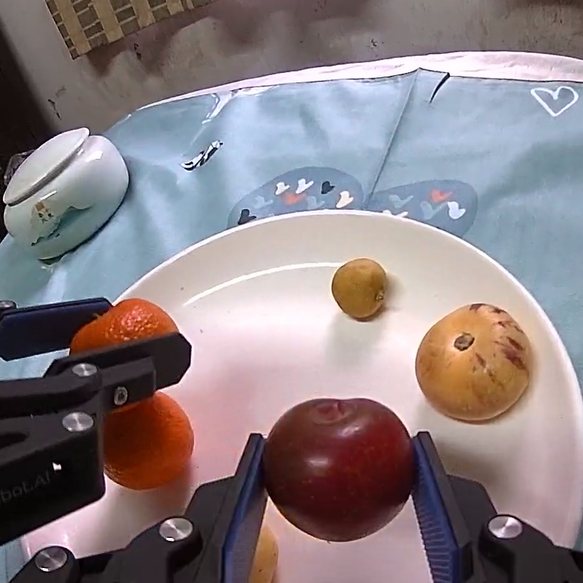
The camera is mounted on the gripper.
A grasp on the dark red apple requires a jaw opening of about 3.9 cm.
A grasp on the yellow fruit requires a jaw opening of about 4.4 cm.
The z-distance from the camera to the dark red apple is 9.6 cm.
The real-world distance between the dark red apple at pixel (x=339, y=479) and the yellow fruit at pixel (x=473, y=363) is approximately 7.7 cm.
